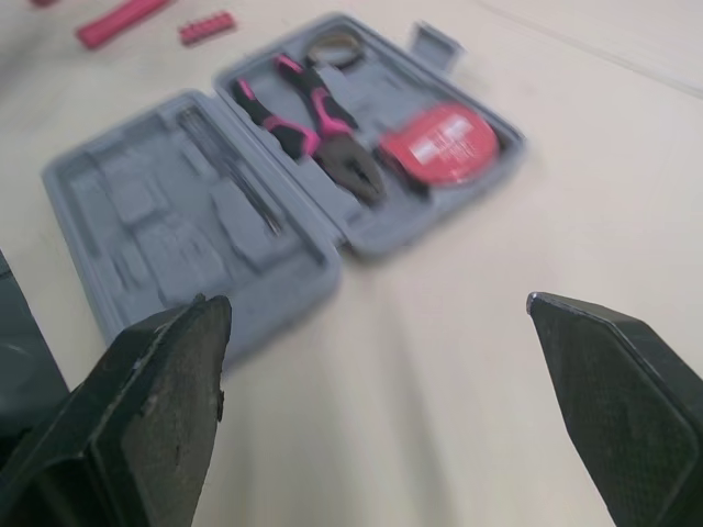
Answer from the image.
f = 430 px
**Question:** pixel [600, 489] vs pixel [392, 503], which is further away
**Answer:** pixel [392, 503]

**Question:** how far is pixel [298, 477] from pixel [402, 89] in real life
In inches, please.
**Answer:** approximately 10.0 inches

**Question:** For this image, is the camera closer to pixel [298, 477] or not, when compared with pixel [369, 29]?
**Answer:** yes

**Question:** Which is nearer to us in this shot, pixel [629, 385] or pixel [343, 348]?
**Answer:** pixel [629, 385]

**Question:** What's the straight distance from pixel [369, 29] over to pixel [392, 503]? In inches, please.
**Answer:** approximately 12.6 inches

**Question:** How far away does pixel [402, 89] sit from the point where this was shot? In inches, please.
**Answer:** approximately 11.9 inches

